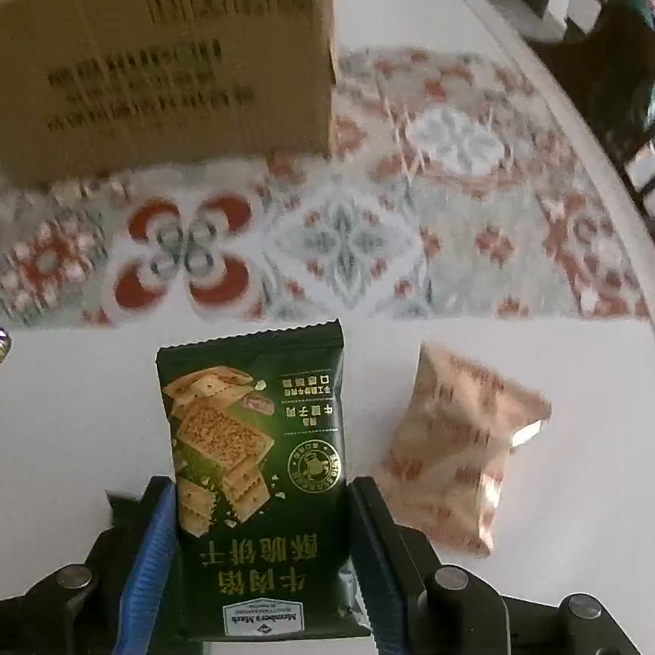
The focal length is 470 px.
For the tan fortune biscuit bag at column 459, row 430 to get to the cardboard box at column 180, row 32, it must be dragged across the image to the left.
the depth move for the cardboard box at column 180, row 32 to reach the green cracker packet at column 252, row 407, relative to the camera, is closer
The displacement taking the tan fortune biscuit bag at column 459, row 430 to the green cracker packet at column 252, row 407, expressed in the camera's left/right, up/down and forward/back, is 7.9 centimeters to the left, 1.6 centimeters up and 5.5 centimeters back.
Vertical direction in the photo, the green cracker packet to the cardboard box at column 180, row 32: up.
